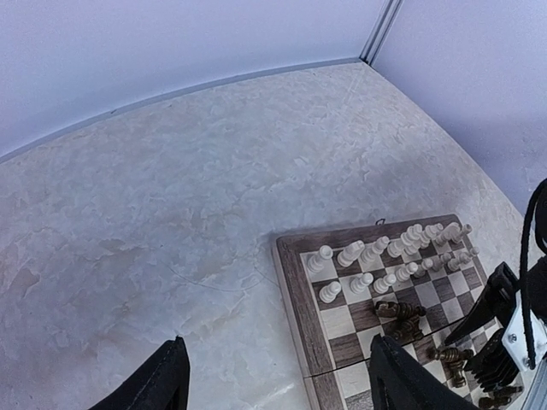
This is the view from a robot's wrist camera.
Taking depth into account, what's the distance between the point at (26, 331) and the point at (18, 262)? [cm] Close to 7.8 centimeters.
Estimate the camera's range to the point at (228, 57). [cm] Roughly 49.2 centimeters from the viewpoint.
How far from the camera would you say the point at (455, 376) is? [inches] Approximately 9.9 inches.
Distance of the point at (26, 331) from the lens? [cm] Close to 20.7 centimeters.
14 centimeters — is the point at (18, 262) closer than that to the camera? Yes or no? No.
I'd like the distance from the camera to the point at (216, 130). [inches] 16.3 inches or so.
